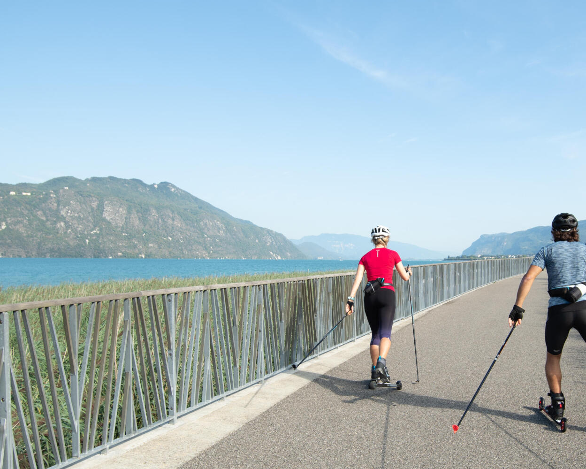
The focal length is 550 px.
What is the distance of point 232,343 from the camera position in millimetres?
6412

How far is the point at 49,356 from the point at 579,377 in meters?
6.61

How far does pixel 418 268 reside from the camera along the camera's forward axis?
16050 millimetres

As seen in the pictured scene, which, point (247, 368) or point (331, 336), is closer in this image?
point (247, 368)

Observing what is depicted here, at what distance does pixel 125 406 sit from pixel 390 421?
247cm

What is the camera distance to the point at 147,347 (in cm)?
509

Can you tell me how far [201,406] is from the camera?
5.79 metres

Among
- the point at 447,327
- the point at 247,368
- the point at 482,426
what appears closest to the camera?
the point at 482,426

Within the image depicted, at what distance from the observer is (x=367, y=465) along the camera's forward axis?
408cm

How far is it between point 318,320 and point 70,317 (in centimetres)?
532

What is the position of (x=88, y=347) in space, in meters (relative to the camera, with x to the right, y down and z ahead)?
(-1.58, 0.89, 4.36)

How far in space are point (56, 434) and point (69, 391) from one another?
43.5 inches

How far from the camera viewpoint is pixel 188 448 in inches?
179

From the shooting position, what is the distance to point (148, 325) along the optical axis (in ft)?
17.6

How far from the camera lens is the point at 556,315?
16.6 ft

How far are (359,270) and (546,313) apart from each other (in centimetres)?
1083

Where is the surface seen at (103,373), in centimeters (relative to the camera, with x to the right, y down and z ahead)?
(-158, 117, 467)

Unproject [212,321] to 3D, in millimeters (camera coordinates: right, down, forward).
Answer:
(-876, 961, 6060)

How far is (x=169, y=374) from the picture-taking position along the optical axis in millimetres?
5193

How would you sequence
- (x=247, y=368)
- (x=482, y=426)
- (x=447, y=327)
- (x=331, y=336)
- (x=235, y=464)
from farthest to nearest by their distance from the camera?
(x=447, y=327)
(x=331, y=336)
(x=247, y=368)
(x=482, y=426)
(x=235, y=464)

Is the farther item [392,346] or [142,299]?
[392,346]

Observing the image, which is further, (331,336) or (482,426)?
(331,336)

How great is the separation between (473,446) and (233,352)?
2.98m
